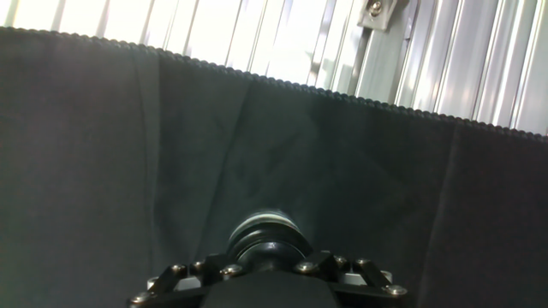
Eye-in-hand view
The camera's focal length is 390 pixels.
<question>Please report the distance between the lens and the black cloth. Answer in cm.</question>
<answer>34.7</answer>
